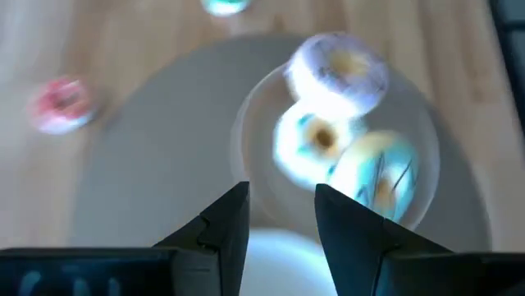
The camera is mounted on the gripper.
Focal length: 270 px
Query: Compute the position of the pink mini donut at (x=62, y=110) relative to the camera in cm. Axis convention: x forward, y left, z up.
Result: (24.1, 18.5, 3.7)
